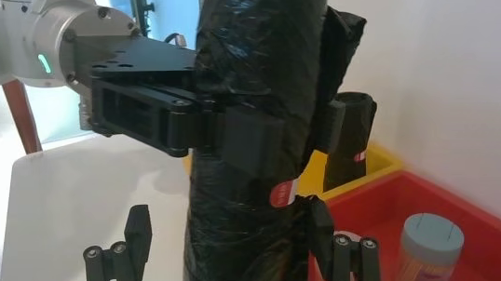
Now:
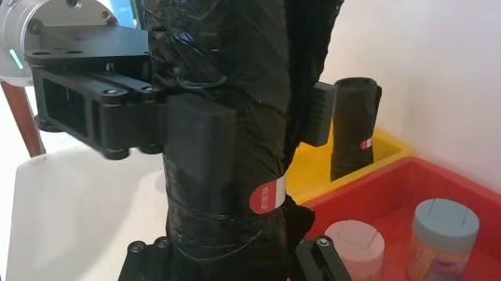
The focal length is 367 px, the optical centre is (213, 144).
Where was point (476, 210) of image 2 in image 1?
[461, 226]
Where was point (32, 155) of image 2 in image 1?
[28, 151]
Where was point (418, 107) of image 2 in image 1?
[411, 123]
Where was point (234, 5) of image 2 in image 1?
moved
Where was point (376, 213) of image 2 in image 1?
[366, 224]
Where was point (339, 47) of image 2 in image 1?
hidden
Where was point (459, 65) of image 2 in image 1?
[452, 86]
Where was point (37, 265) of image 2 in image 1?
[33, 261]
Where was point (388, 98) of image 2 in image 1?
[383, 112]
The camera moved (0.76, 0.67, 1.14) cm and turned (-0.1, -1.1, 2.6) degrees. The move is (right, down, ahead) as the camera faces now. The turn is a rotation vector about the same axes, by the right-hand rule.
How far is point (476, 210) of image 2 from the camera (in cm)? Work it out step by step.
In image 1: (461, 226)
Lens distortion: small
With the camera's turn undone = (461, 226) rotated by (0.1, 1.1, -2.6) degrees = (475, 215)
Parallax in y = 215 - 210 = 5 px, too small to triangulate
Depth ~ 37.1 cm
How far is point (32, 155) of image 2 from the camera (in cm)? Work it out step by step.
In image 1: (28, 151)
Lens distortion: small
With the camera's turn undone = (28, 151) rotated by (0.1, 1.1, -2.6) degrees = (37, 158)
Parallax in x = 37 - 32 = 5 px, too small to triangulate
Depth ~ 86.9 cm
